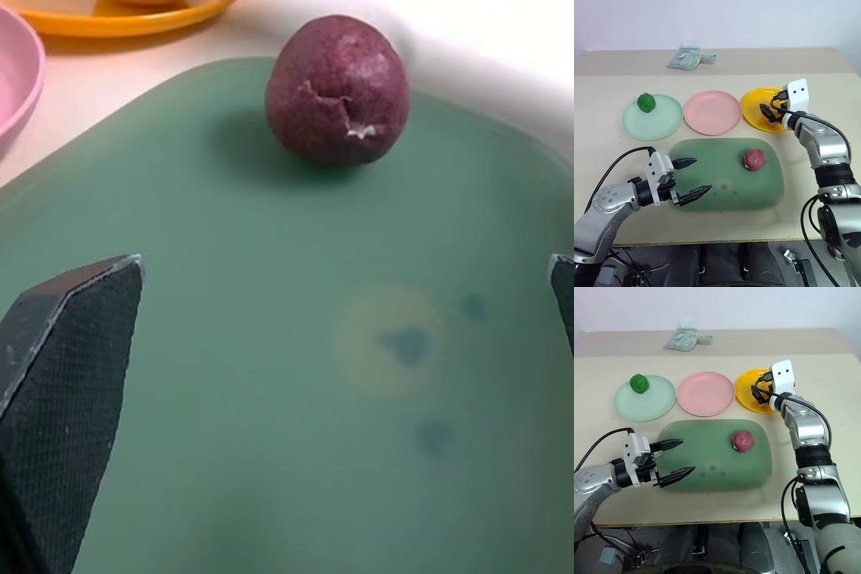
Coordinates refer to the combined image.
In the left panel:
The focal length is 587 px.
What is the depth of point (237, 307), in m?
0.19
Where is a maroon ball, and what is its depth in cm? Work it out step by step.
Position in the image: (338, 89)
Edge pixels: (317, 162), (364, 22)
Apparent size = √((364 − 317)² + (162 − 22)²) = 148 px
Physical size ≈ 5.9 cm
Depth = focal length × physical size / apparent size = 587 × 5.9 / 148 = 23.4 cm
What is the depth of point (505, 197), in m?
0.25
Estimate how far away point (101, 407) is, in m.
0.08
